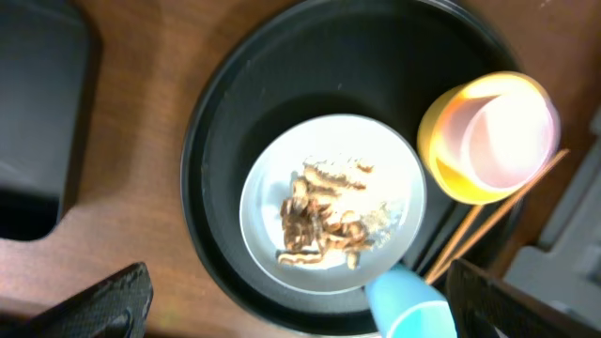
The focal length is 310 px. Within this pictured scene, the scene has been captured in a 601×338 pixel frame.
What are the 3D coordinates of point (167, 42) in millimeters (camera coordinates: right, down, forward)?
(-113, -107, 255)

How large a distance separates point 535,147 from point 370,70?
15.0 centimetres

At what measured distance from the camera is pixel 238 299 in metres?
0.310

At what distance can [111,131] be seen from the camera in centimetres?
26.5

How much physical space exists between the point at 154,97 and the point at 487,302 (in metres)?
0.275

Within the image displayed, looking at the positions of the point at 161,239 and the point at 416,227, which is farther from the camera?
the point at 416,227

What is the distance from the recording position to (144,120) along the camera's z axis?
26.8 centimetres

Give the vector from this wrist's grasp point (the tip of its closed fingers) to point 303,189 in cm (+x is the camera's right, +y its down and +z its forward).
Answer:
(0.3, -1.5, 19.7)

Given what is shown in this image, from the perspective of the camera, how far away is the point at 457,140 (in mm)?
237

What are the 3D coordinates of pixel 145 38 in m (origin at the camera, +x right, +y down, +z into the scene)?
(-0.130, -0.109, 0.251)

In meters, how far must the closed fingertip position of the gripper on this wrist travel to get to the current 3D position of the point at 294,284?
0.249

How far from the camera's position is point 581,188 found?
350mm

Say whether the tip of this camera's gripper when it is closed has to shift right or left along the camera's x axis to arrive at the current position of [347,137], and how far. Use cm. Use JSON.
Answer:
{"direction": "right", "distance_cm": 4.5}

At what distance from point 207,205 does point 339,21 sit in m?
0.209

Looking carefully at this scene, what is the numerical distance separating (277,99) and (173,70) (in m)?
0.093

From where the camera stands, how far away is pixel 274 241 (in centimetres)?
30.9

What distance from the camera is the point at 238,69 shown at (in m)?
0.264

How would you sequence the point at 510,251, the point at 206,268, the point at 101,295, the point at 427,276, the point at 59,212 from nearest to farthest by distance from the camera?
the point at 101,295
the point at 59,212
the point at 206,268
the point at 427,276
the point at 510,251

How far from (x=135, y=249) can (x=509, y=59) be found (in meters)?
0.410

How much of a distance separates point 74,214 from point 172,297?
124 mm

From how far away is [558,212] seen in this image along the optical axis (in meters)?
0.368

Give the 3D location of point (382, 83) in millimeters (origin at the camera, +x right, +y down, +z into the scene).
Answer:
(78, -83, 292)

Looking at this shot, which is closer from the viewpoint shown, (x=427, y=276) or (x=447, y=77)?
(x=447, y=77)

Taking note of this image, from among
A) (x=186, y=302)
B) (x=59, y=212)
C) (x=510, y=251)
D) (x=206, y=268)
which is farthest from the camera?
(x=510, y=251)

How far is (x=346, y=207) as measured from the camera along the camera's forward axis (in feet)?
0.998

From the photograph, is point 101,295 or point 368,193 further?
point 368,193

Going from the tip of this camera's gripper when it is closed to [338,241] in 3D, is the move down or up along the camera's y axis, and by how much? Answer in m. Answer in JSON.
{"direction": "down", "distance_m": 0.040}
